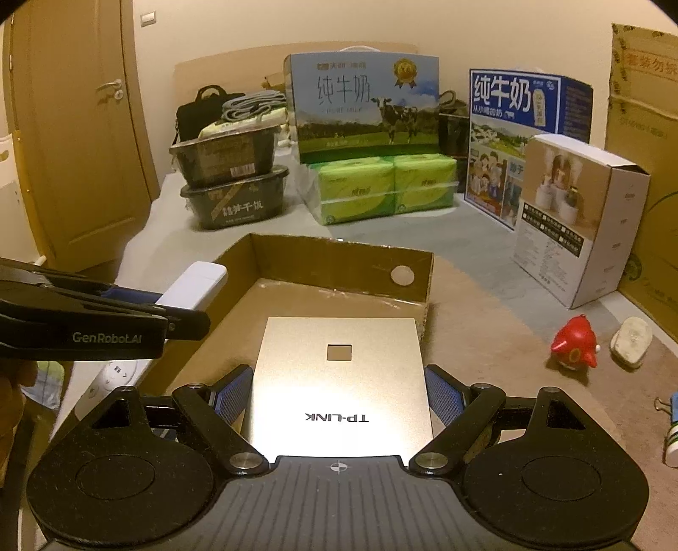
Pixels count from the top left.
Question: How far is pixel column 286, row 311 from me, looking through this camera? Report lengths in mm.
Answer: Roughly 336 mm

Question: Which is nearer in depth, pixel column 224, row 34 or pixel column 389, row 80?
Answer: Pixel column 389, row 80

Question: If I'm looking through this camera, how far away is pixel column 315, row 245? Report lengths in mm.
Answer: Roughly 339 mm

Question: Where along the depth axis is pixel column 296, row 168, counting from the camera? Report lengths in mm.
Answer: Roughly 559 mm

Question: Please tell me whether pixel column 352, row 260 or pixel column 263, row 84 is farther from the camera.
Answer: Pixel column 263, row 84

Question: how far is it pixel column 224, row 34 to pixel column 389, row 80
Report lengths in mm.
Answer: Roughly 1301 mm

